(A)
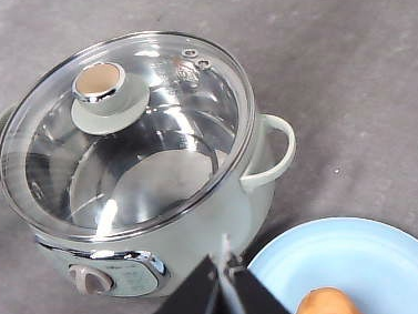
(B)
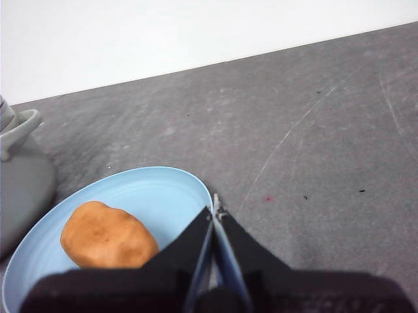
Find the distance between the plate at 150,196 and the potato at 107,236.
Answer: roughly 0.109 metres
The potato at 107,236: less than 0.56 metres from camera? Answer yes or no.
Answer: yes
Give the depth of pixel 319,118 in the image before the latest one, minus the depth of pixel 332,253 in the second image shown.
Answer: 0.343 metres
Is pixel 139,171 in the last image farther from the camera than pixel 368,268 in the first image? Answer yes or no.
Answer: no
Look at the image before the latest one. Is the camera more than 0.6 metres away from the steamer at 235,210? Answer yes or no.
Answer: no
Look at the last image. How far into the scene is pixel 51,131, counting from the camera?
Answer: roughly 0.616 metres
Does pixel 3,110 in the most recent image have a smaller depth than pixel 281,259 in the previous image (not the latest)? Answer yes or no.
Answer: yes
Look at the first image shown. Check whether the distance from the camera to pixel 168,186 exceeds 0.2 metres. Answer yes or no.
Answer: yes
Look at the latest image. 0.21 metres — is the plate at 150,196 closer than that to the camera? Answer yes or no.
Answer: no
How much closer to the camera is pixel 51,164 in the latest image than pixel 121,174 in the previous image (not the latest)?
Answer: 0.179 metres
